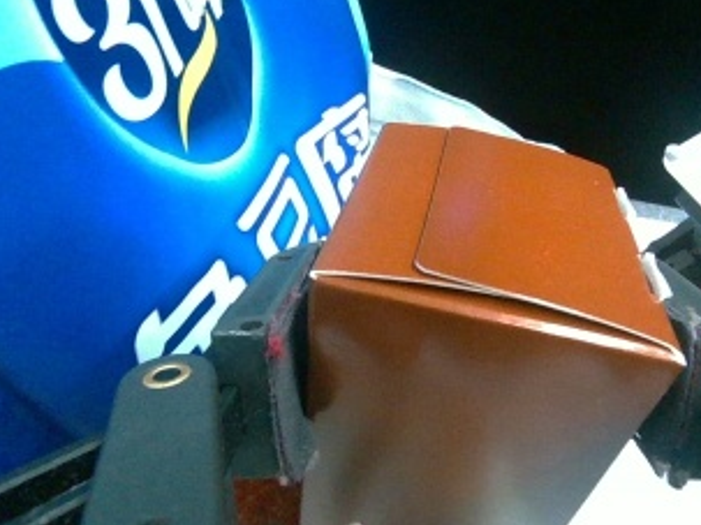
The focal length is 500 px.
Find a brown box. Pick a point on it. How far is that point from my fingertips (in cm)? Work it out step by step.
Where the fingertips would meet: at (459, 275), depth ~ 11.2 cm
Brown box: at (498, 364), depth ~ 7.2 cm
Ahead = object depth - fingertip depth = 7.2 - 11.2 = -4.0 cm
Right of the fingertips ~ 0.2 cm
Down from the fingertips ~ 1.2 cm
Distance = sqrt(ahead**2 + right**2 + down**2) = sqrt((-4.0)**2 + 0.2**2 + 1.2**2) = 4.2 cm
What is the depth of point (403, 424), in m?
0.080
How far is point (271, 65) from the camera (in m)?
0.133
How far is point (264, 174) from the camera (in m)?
0.133
